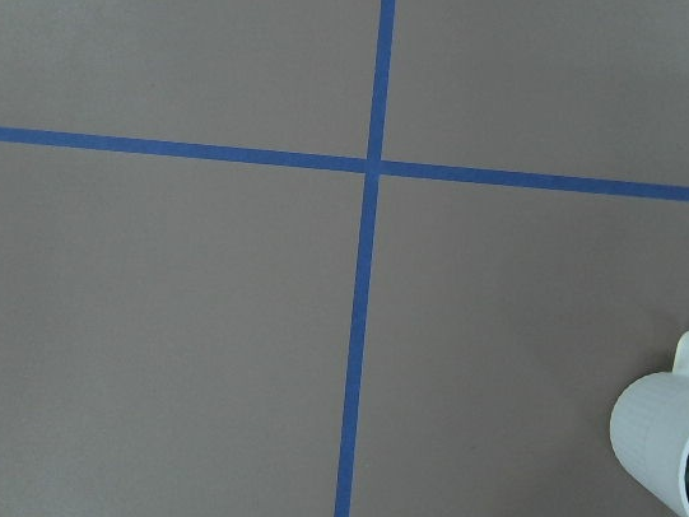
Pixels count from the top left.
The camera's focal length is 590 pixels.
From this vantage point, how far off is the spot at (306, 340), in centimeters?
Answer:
40.2 centimeters
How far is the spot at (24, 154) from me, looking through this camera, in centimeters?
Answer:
41.2 centimeters
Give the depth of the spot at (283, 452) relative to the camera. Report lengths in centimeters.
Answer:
40.1 centimeters
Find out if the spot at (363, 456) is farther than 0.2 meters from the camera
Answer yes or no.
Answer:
yes
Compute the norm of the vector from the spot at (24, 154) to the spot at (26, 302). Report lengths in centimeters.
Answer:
10.2 centimeters
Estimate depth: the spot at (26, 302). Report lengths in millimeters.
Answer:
409 millimeters
